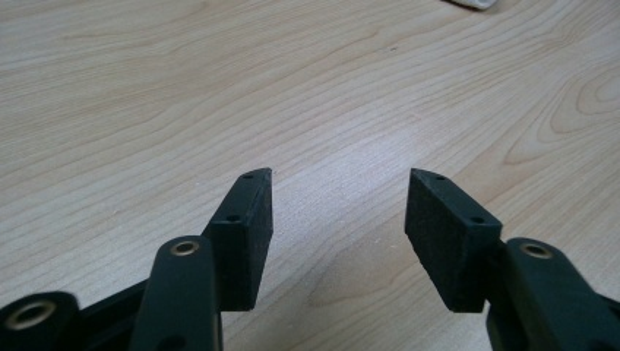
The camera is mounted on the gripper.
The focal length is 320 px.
Input: The spot at 407,84 or the spot at 259,217, which one's closer?
Output: spot at 259,217
Input: Judge whether the spot at 294,329 lies more than 20 centimeters away from the camera. Yes or no?
Output: no
Input: Say how far the spot at 591,263 is from the spot at 259,217. Give it in cm. Just the number.
Output: 15.6
Input: How far from the camera would you say the spot at 591,263 is? Give it in cm. Just the number.
Output: 14.4
Input: Depth of the spot at 67,253 from the viewer? Give it in cm. Just the number.
Output: 13.3
Input: How much distance separates the camera from the spot at 470,230? Give it in cm. Just the number.
Output: 7.1
Input: Depth of the spot at 180,34 from the viewer? Give it in cm. Just the number.
Output: 21.9
Input: How much is the distance from the spot at 294,329 to the spot at 180,34? Give it in cm. Just the number.
Output: 20.3
